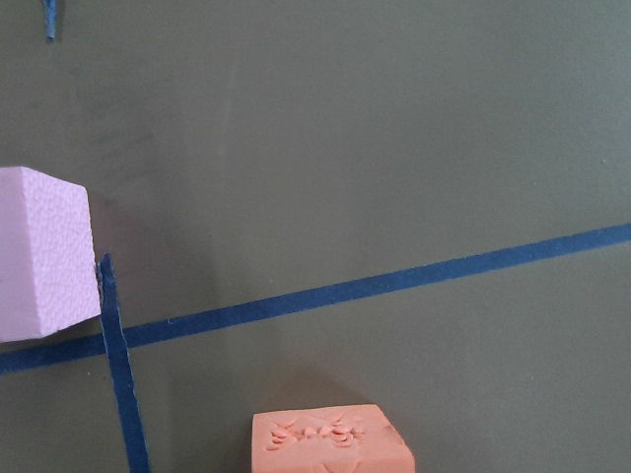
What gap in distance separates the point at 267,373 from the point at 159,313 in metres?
0.060

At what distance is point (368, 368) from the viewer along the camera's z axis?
230 mm

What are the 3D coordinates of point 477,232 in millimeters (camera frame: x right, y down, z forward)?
(85, -3, 240)

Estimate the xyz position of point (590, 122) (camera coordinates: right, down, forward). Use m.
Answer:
(0.150, -0.063, 0.250)

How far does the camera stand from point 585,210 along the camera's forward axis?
0.815ft

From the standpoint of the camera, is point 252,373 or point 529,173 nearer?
point 252,373

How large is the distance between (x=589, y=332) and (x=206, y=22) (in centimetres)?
25.6

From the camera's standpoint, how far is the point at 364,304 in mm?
231

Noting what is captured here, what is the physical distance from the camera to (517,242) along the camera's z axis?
24.3 centimetres

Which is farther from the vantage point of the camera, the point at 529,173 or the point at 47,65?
the point at 529,173

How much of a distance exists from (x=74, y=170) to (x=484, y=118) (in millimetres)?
206

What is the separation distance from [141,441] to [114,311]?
6.3cm

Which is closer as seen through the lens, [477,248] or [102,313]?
[102,313]

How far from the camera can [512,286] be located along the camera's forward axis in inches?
9.52

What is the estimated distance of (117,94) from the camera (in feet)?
0.712

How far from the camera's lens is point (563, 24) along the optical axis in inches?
9.76

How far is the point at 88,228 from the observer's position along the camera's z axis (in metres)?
0.210

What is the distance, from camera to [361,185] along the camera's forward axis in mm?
232

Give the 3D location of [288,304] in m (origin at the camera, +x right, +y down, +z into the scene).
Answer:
(-0.013, 0.033, 0.226)

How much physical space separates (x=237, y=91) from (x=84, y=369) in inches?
5.92

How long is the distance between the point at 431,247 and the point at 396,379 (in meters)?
0.070
